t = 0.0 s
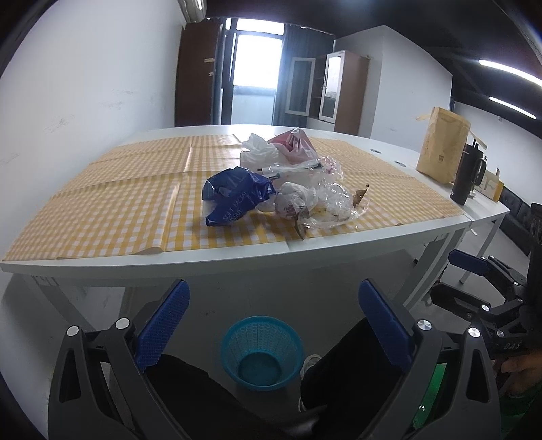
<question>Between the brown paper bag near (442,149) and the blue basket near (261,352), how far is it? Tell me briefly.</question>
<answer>roughly 1.17 metres</answer>
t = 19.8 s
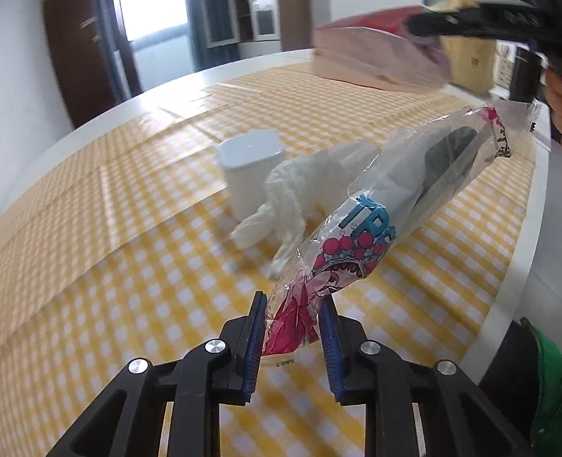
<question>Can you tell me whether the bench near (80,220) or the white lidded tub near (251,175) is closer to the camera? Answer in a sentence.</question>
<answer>The white lidded tub is nearer the lens.</answer>
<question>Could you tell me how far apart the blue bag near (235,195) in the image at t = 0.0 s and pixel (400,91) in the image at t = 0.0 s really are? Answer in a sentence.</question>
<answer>I get 3.01 metres.</answer>
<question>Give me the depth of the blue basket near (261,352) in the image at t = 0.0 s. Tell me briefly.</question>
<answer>0.77 metres, roughly.</answer>
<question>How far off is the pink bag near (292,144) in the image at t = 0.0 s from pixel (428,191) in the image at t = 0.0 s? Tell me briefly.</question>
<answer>0.51 metres</answer>
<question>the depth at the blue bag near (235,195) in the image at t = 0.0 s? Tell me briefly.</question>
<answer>Somewhere near 0.25 metres.</answer>
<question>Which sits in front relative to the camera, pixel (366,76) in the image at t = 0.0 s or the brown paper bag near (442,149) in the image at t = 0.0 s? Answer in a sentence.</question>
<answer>The brown paper bag near (442,149) in the image at t = 0.0 s is the nearer one.</answer>
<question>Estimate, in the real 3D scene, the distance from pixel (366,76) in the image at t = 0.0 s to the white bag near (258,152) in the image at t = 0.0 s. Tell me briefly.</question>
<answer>Estimated: 2.83 metres.</answer>
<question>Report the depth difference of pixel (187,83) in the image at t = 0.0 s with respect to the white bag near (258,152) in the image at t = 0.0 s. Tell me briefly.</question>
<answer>By about 1.50 metres.</answer>
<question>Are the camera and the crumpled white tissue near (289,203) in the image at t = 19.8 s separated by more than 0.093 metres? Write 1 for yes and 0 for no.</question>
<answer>1</answer>
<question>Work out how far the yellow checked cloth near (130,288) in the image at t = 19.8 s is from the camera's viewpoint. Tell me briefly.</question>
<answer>Close to 0.19 metres.</answer>
